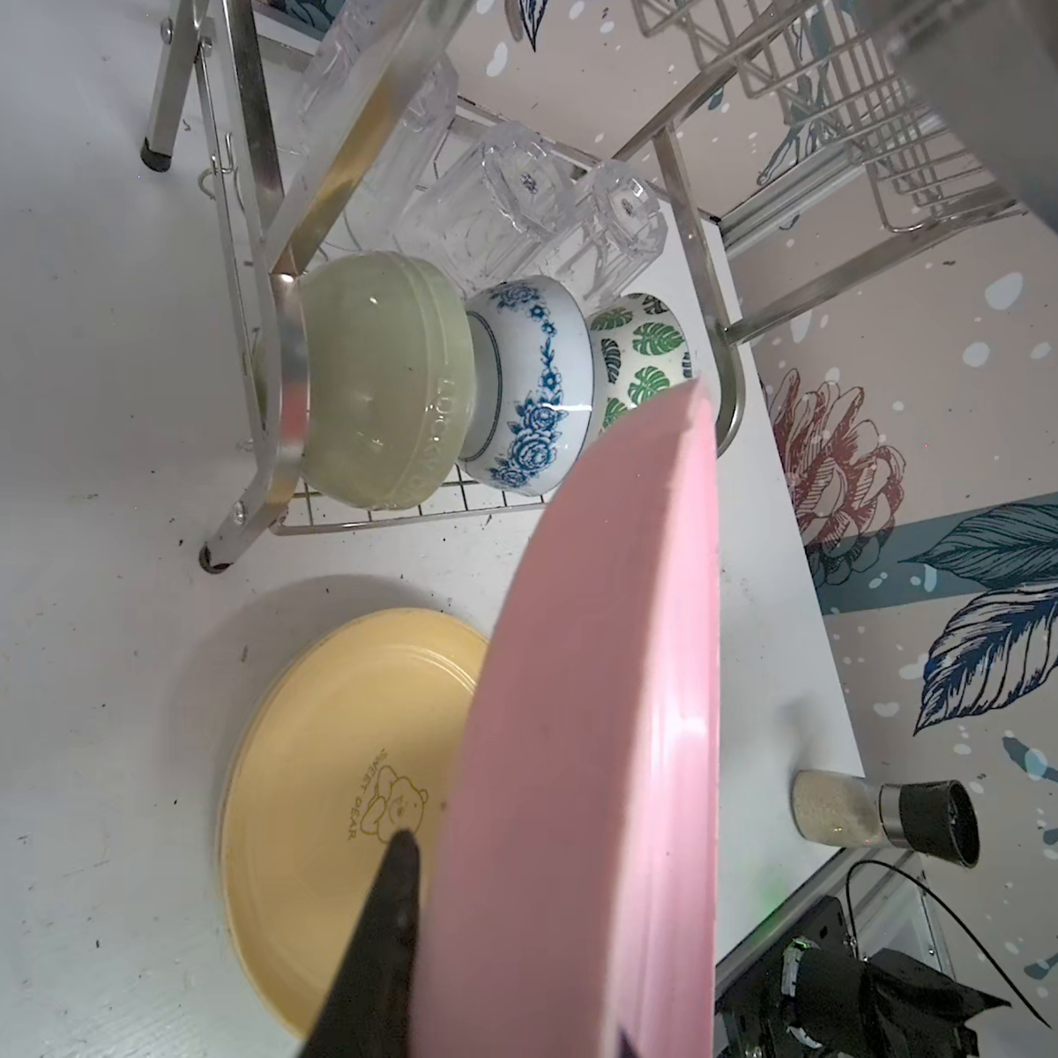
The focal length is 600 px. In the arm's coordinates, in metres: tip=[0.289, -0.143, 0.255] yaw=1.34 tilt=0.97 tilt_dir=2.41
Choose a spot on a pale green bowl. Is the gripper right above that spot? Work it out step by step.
Pale green bowl: at (377, 384)
Going straight down, the gripper lands at: (153, 786)
Gap right in the picture ≈ 0.034 m
Gap up in the picture ≈ 0.141 m
Picture right, in the arm's axes = (cos(yaw), sin(yaw)) = (cos(1.34), sin(1.34)) = (0.229, 0.973)
Picture up, in the arm's axes = (-sin(yaw), cos(yaw)) = (-0.973, 0.229)
Move = gap right × picture right + gap up × picture up = 0.034 × (0.229, 0.973) + 0.141 × (-0.973, 0.229) = (-0.129, 0.065) m
Target = tip + move = (0.289, -0.143) + (-0.129, 0.065) = (0.160, -0.078) m
Length of the move = √((-0.129)² + 0.065²) = 0.144 m
Lined up (within 0.02 m)? 0.144 ≥ 0.02, so no
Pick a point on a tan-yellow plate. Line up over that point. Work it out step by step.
Tan-yellow plate: at (331, 761)
Going straight down, the gripper lands at: (153, 786)
Gap right in the picture ≈ 0.081 m
Gap up in the picture ≈ 0.009 m
Picture right, in the arm's axes = (cos(yaw), sin(yaw)) = (cos(1.34), sin(1.34)) = (0.229, 0.973)
Picture up, in the arm's axes = (-sin(yaw), cos(yaw)) = (-0.973, 0.229)
Move = gap right × picture right + gap up × picture up = 0.081 × (0.229, 0.973) + 0.009 × (-0.973, 0.229) = (0.010, 0.081) m
Target = tip + move = (0.289, -0.143) + (0.010, 0.081) = (0.299, -0.062) m
Length of the move = √(0.010² + 0.081²) = 0.082 m
Already lined up (within 0.02 m)? 0.082 ≥ 0.02, so no
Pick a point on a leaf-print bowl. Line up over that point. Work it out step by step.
Leaf-print bowl: at (637, 358)
Going straight down, the gripper lands at: (153, 786)
Gap right in the picture ≈ 0.201 m
Gap up in the picture ≈ 0.215 m
Picture right, in the arm's axes = (cos(yaw), sin(yaw)) = (cos(1.34), sin(1.34)) = (0.229, 0.973)
Picture up, in the arm's axes = (-sin(yaw), cos(yaw)) = (-0.973, 0.229)
Move = gap right × picture right + gap up × picture up = 0.201 × (0.229, 0.973) + 0.215 × (-0.973, 0.229) = (-0.163, 0.245) m
Target = tip + move = (0.289, -0.143) + (-0.163, 0.245) = (0.126, 0.102) m
Length of the move = √((-0.163)² + 0.245²) = 0.294 m
Already lined up (within 0.02 m)? 0.294 ≥ 0.02, so no
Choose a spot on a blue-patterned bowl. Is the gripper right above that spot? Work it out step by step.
Blue-patterned bowl: at (532, 384)
Going straight down, the gripper lands at: (153, 786)
Gap right in the picture ≈ 0.119 m
Gap up in the picture ≈ 0.172 m
Picture right, in the arm's axes = (cos(yaw), sin(yaw)) = (cos(1.34), sin(1.34)) = (0.229, 0.973)
Picture up, in the arm's axes = (-sin(yaw), cos(yaw)) = (-0.973, 0.229)
Move = gap right × picture right + gap up × picture up = 0.119 × (0.229, 0.973) + 0.172 × (-0.973, 0.229) = (-0.140, 0.155) m
Target = tip + move = (0.289, -0.143) + (-0.140, 0.155) = (0.149, 0.012) m
Length of the move = √((-0.140)² + 0.155²) = 0.209 m
Lined up (within 0.02 m)? 0.209 ≥ 0.02, so no
